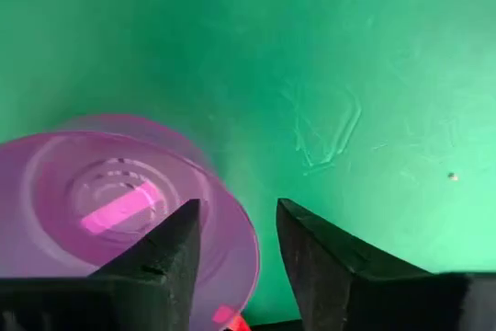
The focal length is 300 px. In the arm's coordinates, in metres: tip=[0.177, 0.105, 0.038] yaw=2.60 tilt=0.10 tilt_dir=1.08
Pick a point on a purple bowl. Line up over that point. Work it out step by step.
Purple bowl: at (90, 207)
Going straight down, the gripper lands at: (240, 167)
Offset right in the image ≈ -0.069 m
Offset up in the image ≈ -0.012 m
Image right, in the arm's axes = (cos(yaw), sin(yaw)) = (cos(2.60), sin(2.60)) = (-0.857, 0.516)
Image up, in the arm's axes = (-sin(yaw), cos(yaw)) = (-0.516, -0.857)
Move = offset right * image right + offset up * image up = -0.069 * (-0.857, 0.516) + (-0.012) * (-0.516, -0.857) = (0.065, -0.025) m
New position = tip + move = (0.177, 0.105) + (0.065, -0.025) = (0.242, 0.080) m
Length of the move = sqrt(0.065^2 + (-0.025)^2) = 0.070 m
Already lined up (within 0.02 m)? 0.070 >= 0.02, so no
